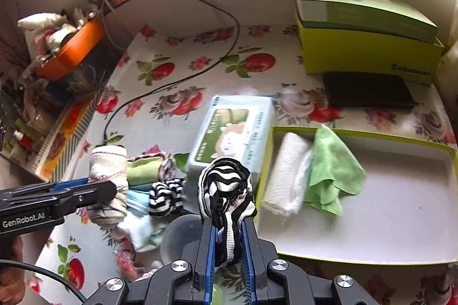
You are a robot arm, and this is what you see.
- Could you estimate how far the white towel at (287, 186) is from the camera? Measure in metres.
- 0.235 m
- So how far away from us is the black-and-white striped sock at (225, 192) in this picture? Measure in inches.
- 5.1 in
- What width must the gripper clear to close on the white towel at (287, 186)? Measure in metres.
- 0.043 m
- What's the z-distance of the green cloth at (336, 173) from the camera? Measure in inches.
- 8.7 in
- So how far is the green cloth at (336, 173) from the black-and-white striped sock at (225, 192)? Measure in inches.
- 6.2 in
